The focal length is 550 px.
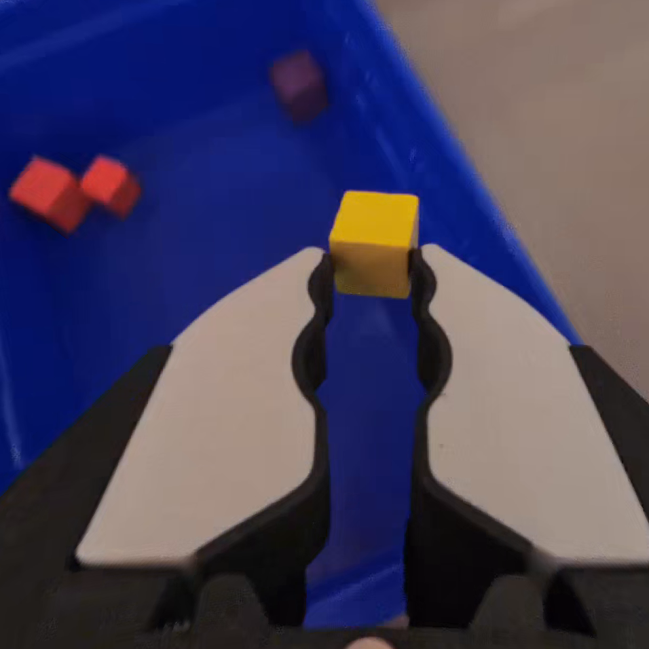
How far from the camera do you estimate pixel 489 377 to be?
85mm

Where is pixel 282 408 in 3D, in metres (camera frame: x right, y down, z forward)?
(-0.006, 0.012, 0.084)

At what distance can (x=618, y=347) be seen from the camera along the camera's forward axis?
0.26 metres

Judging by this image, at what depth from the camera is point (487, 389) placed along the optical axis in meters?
0.08

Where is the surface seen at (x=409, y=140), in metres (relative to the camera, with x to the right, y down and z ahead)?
(0.038, -0.080, 0.228)

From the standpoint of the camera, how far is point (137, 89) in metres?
0.31

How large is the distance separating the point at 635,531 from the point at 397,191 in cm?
22.5

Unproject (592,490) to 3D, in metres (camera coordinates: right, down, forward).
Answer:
(0.035, 0.021, 0.068)

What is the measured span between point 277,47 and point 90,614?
31.6 centimetres

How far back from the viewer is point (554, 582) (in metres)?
0.06

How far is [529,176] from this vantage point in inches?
11.57

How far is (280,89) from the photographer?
0.999 feet

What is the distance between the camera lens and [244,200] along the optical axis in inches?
12.47

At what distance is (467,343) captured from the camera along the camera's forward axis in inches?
3.65
